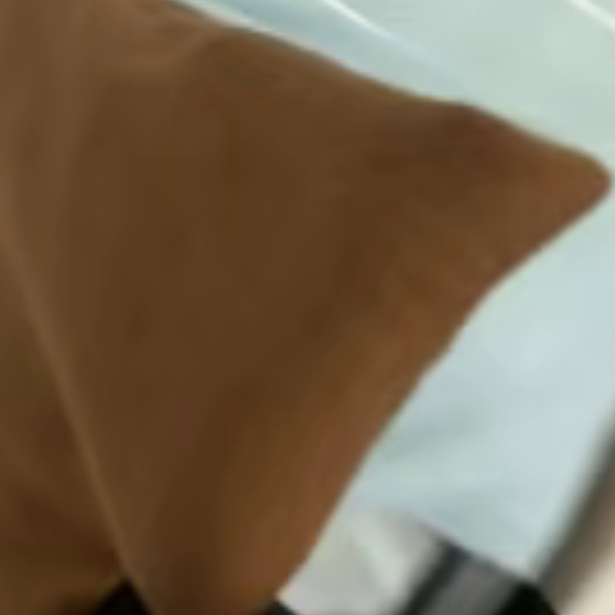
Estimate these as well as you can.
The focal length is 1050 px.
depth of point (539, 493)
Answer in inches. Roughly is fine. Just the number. 20
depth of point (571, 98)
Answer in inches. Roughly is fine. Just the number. 19
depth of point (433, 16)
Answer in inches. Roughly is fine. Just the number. 18
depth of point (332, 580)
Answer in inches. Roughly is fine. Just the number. 19
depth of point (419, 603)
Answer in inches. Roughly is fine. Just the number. 20
